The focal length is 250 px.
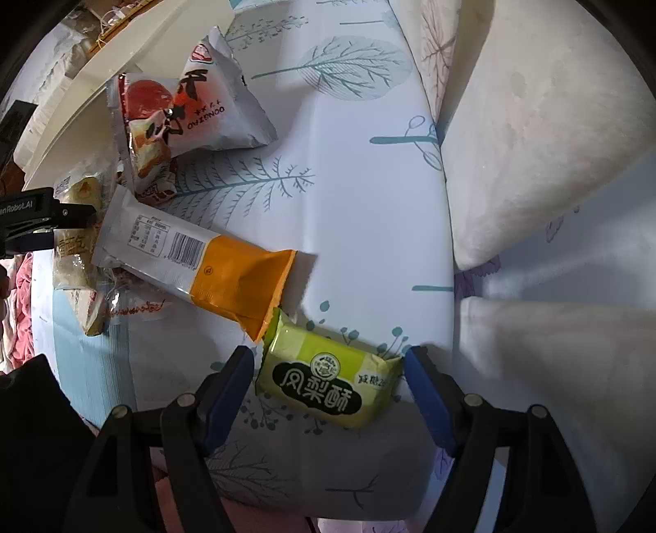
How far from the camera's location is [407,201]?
0.13m

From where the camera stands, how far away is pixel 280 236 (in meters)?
0.14

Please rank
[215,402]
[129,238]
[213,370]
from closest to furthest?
[215,402] < [129,238] < [213,370]

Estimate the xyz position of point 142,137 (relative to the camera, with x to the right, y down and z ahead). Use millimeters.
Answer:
(-103, -79, 92)

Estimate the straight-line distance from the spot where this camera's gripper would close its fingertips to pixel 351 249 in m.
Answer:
0.06

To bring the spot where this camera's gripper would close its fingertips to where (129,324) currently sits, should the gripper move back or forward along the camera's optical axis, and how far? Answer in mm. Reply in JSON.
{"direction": "forward", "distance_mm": 22}

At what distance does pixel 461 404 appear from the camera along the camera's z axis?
0.07 meters

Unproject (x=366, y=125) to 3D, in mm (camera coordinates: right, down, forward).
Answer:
(24, -98, 134)

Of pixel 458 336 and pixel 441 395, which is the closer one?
pixel 441 395

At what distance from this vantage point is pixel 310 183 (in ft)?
0.45

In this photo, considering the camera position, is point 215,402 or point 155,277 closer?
point 215,402

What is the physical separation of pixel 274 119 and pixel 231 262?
0.11m

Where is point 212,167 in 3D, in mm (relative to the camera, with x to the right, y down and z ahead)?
(-81, -80, 148)

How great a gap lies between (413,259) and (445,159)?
0.07 metres

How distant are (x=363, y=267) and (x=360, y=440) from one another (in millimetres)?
100

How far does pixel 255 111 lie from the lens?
12.4 cm

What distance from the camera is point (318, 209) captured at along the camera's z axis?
0.441ft

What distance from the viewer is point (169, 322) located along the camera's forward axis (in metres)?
0.14

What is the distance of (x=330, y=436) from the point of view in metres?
0.13

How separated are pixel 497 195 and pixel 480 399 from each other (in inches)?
2.92

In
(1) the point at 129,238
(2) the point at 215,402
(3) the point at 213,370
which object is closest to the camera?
(2) the point at 215,402

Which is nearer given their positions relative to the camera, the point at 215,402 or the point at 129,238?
the point at 215,402

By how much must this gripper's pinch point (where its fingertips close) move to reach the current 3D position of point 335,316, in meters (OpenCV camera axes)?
(0.002, -0.019, 0.001)

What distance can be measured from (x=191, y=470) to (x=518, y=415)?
0.10 m

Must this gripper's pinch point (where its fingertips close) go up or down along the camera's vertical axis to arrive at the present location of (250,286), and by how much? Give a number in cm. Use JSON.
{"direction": "up", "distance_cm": 3.4}

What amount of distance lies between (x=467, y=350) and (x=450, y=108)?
0.14 m

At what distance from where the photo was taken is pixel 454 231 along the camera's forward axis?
0.12 m
